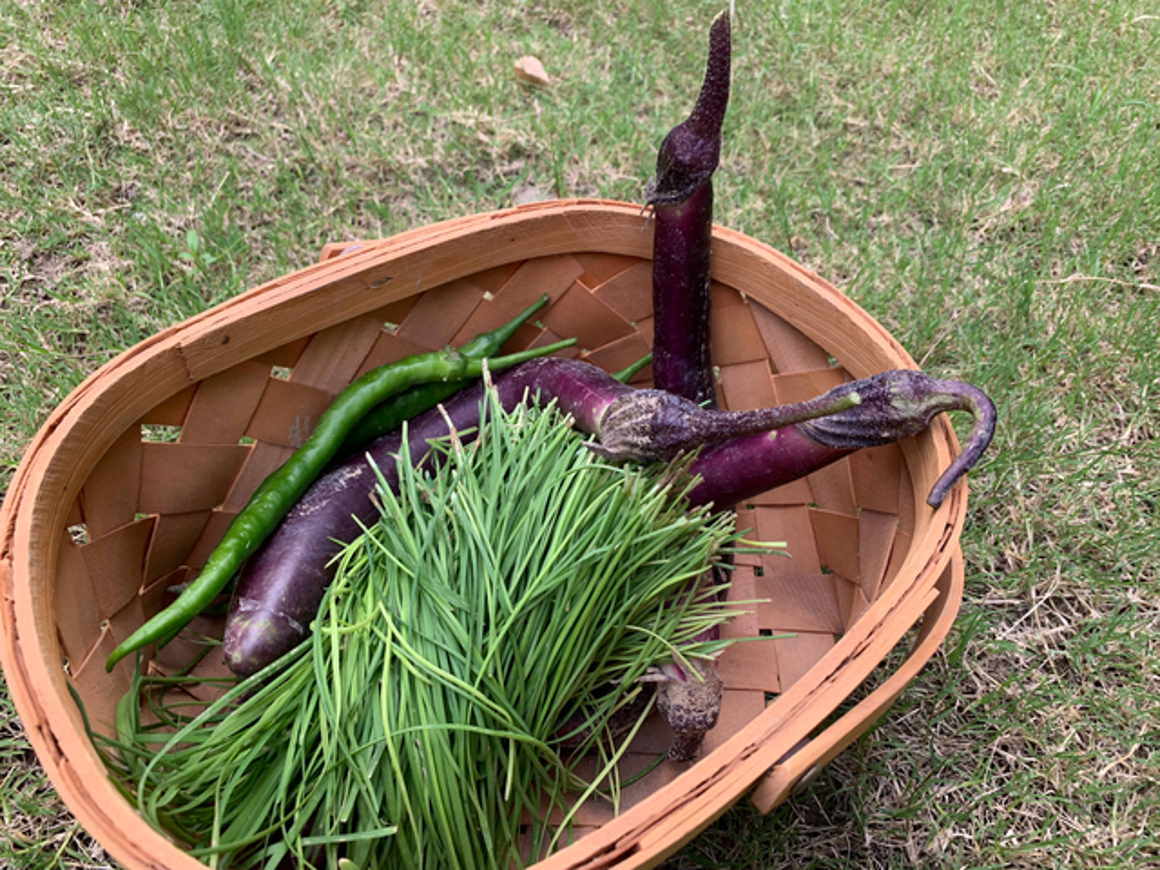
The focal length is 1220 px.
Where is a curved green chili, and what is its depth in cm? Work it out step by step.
Location: (305, 473)
Opposite edges: (106, 662), (573, 339)
Size in pixels = √((573 - 106)² + (662 - 339)²) = 568 px
Physical size ≈ 21.3 cm
Depth = focal length · physical size / size in pixels = 1220 · 21.3 / 568 = 45.8 cm
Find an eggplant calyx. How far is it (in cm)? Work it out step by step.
Location: (693, 425)
Opposite edges: (591, 443), (860, 399)
Size in pixels = √((860 - 591)² + (443 - 399)²) = 273 px
Physical size ≈ 9.7 cm
Depth = focal length · physical size / size in pixels = 1220 · 9.7 / 273 = 43.3 cm
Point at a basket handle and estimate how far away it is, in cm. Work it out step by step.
Location: (869, 705)
Opposite edges: (763, 812), (961, 550)
Size in pixels = √((961 - 763)² + (812 - 550)²) = 328 px
Physical size ≈ 9.8 cm
Depth = focal length · physical size / size in pixels = 1220 · 9.8 / 328 = 36.5 cm
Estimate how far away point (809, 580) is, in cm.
48.3
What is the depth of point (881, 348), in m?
0.434
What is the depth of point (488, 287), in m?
0.498
